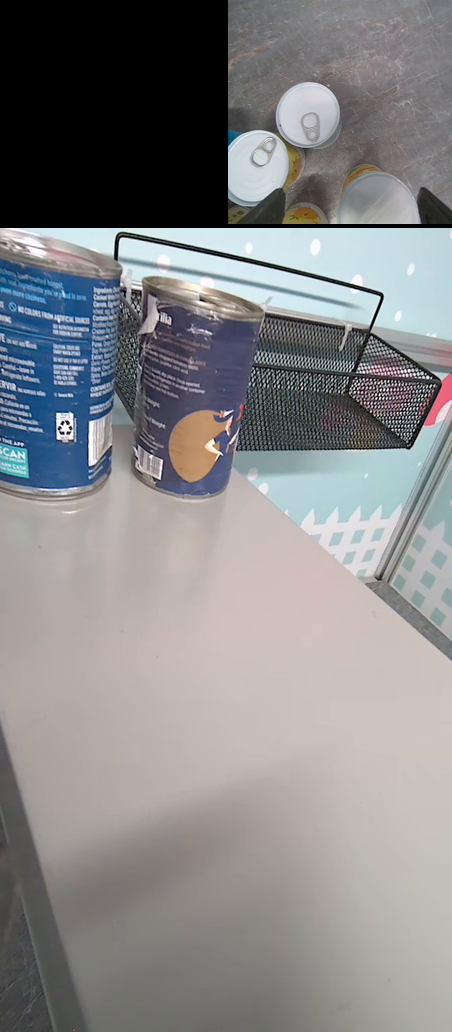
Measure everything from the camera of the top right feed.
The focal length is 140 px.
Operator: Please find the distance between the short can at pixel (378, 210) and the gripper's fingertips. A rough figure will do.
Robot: 4 centimeters.
